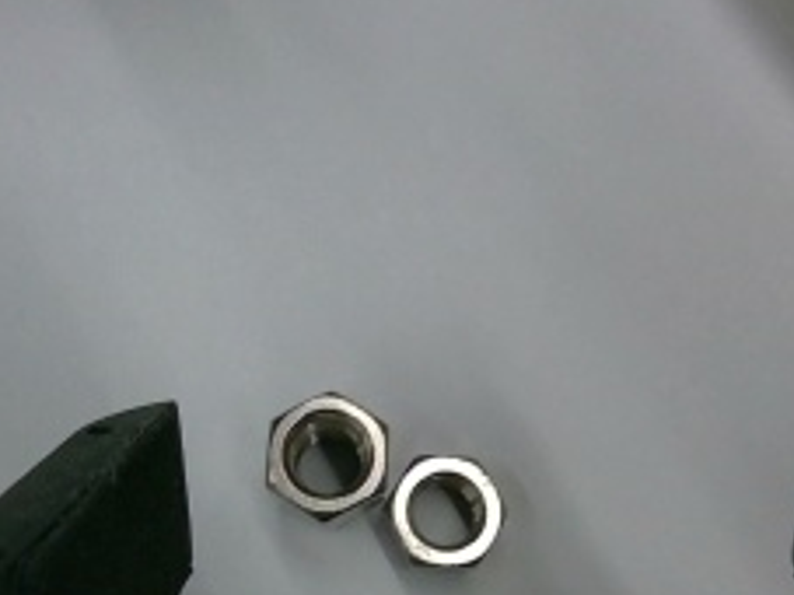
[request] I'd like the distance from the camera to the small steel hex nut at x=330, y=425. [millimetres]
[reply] 150 millimetres
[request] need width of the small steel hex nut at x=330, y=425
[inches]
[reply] 0.9 inches
